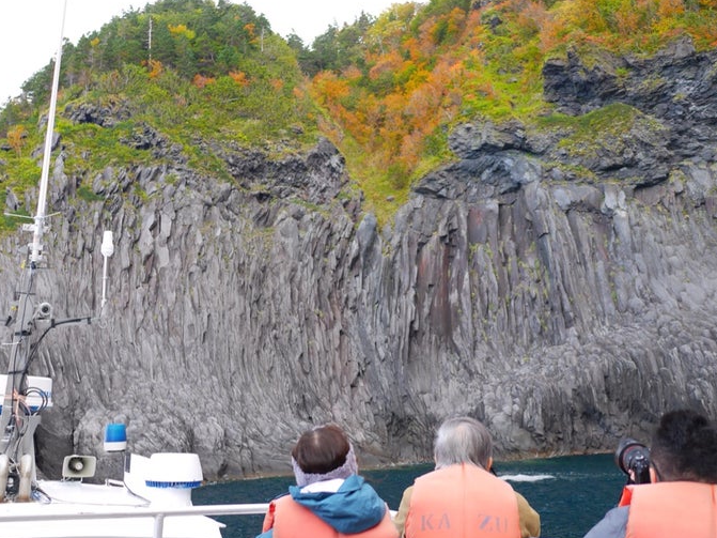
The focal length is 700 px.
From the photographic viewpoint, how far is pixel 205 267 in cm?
3735

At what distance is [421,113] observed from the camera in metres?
50.5

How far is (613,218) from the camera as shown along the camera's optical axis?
3789 cm

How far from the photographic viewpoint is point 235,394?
112 feet

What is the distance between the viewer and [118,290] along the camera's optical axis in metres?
35.5

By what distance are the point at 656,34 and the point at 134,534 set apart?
44.8m

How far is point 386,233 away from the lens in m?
40.8

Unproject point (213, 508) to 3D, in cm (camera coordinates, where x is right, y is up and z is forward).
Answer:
(-88, -145, 426)

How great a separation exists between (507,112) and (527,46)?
349 inches

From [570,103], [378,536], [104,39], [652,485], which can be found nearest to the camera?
[652,485]

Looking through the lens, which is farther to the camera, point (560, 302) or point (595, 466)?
point (560, 302)

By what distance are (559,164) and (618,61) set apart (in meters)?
8.61

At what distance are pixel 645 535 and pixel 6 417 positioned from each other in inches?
342

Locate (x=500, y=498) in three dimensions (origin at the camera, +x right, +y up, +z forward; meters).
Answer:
(0.73, -1.18, 3.64)

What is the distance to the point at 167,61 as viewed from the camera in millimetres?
49145

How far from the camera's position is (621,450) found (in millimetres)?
3989

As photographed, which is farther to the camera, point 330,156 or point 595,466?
point 330,156

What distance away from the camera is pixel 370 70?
6283 centimetres

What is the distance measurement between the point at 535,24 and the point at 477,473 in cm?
5271

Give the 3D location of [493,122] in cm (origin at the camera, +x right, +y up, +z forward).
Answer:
(802, 873, 4213)

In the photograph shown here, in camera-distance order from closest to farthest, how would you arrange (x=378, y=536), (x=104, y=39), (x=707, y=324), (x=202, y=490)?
(x=378, y=536) → (x=202, y=490) → (x=707, y=324) → (x=104, y=39)

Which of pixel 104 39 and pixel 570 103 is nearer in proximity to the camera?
pixel 570 103

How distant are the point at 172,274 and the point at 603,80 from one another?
27392 millimetres
